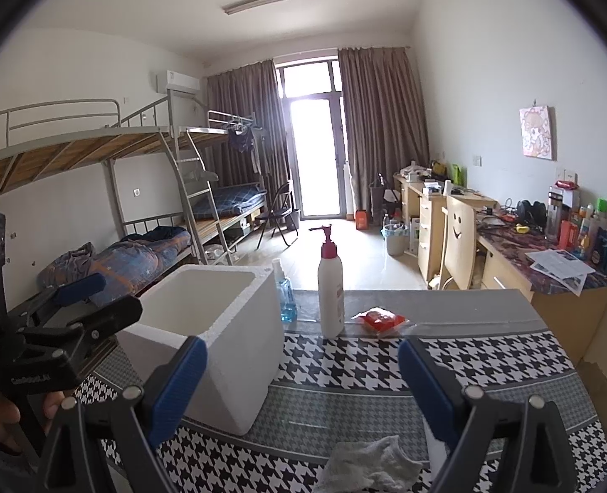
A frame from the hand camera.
measured depth of the point at 443,130: 2.4m
estimated depth of the point at 425,225: 1.8m
the point at 292,349 distance to camera: 0.4m
nearer the camera, the point at 148,123 or the point at 317,91: the point at 148,123
nearer item, the point at 209,408 vs the point at 170,366: the point at 170,366
